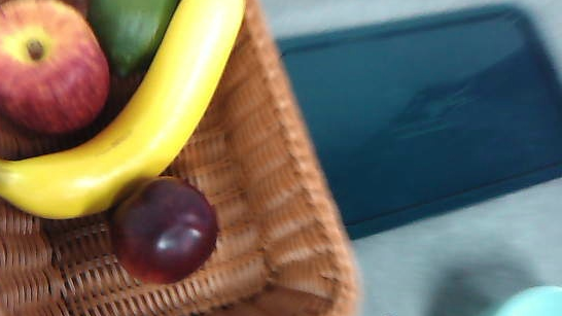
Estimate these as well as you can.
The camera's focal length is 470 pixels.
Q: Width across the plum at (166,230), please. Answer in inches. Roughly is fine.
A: 2 inches
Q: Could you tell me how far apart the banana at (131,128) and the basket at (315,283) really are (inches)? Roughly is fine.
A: 6 inches
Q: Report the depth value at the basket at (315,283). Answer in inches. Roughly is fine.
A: 11 inches
